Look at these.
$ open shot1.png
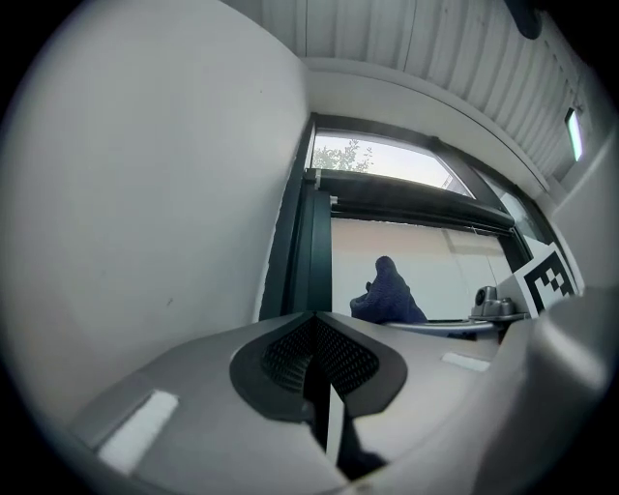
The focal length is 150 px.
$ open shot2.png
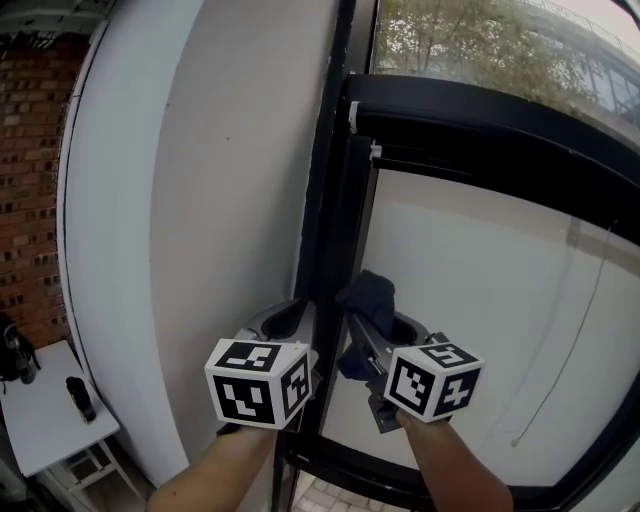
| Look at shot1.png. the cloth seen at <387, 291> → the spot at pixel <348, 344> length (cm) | 6.5 |
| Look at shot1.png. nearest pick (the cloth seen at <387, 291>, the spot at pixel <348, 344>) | spot at pixel <348, 344> |
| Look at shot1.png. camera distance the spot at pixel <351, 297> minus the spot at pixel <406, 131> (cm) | -49.3 |
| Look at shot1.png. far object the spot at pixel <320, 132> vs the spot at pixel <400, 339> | spot at pixel <320, 132> |
